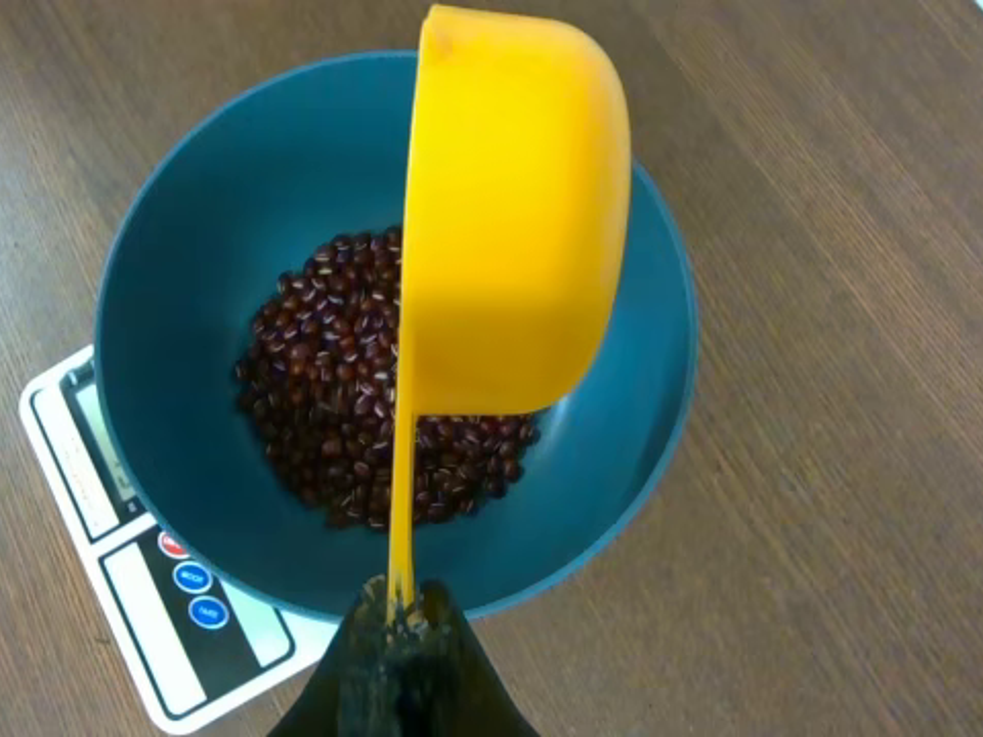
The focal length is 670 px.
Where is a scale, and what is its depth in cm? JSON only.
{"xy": [211, 645], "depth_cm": 24.5}
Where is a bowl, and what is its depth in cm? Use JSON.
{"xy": [281, 177], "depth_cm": 23.2}
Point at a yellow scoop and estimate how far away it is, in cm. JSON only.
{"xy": [517, 172], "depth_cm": 9.0}
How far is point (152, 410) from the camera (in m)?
0.20
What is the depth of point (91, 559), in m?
0.26
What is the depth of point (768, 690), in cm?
25.6
